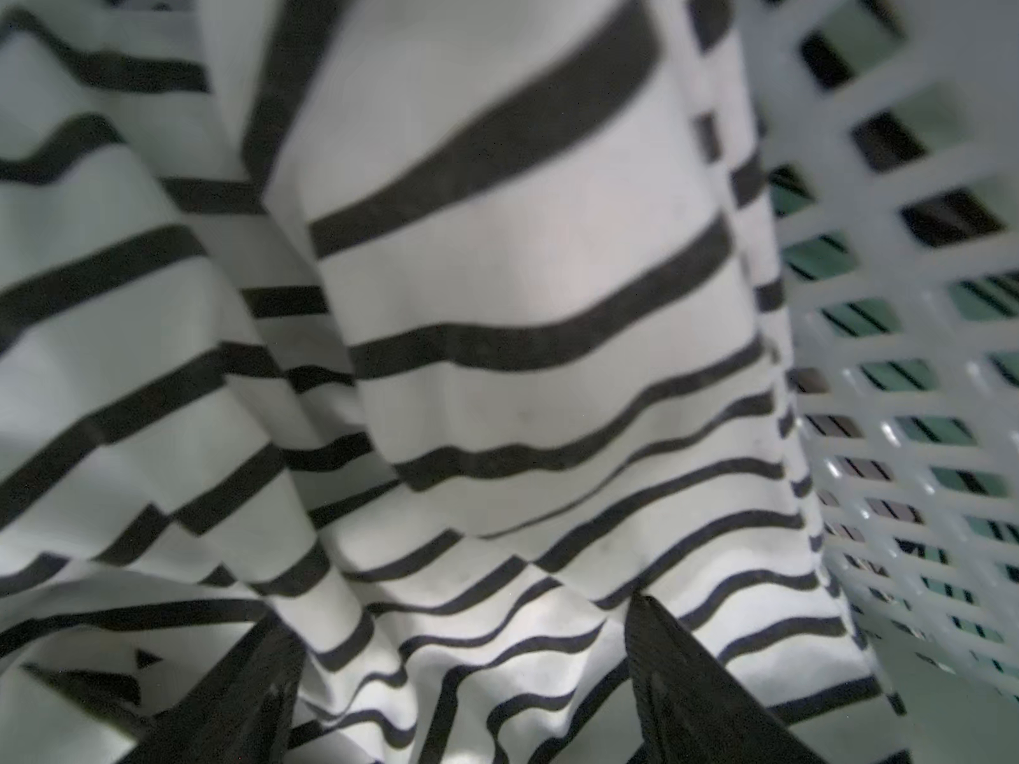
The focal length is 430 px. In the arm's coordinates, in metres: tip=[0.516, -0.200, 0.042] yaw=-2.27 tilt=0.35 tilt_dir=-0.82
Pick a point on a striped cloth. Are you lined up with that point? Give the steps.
Striped cloth: at (219, 473)
Spot straight below the gripper: (456, 619)
Error right in the image ≈ -0.040 m
Error up in the image ≈ 0.038 m
Image right, in the arm's axes = (cos(yaw), sin(yaw)) = (cos(-2.27), sin(-2.27)) = (-0.644, -0.765)
Image up, in the arm's axes = (-sin(yaw), cos(yaw)) = (0.765, -0.644)
Move = error right * image right + error up * image up = -0.040 * (-0.644, -0.765) + 0.038 * (0.765, -0.644) = (0.055, 0.006) m
Goal = tip + move = (0.516, -0.200) + (0.055, 0.006) = (0.571, -0.194) m
Length of the move = sqrt(0.055^2 + 0.006^2) = 0.055 m
Lined up (within 0.02 m)? 0.055 >= 0.02, so no
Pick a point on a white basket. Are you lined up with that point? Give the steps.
White basket: at (945, 306)
Spot straight below the gripper: (456, 619)
Error right in the image ≈ 0.059 m
Error up in the image ≈ 0.063 m
Image right, in the arm's axes = (cos(yaw), sin(yaw)) = (cos(-2.27), sin(-2.27)) = (-0.644, -0.765)
Image up, in the arm's axes = (-sin(yaw), cos(yaw)) = (0.765, -0.644)
Move = error right * image right + error up * image up = 0.059 * (-0.644, -0.765) + 0.063 * (0.765, -0.644) = (0.010, -0.086) m
Goal = tip + move = (0.516, -0.200) + (0.010, -0.086) = (0.526, -0.286) m
Length of the move = sqrt(0.010^2 + (-0.086)^2) = 0.087 m
Lined up (within 0.02 m)? 0.087 >= 0.02, so no
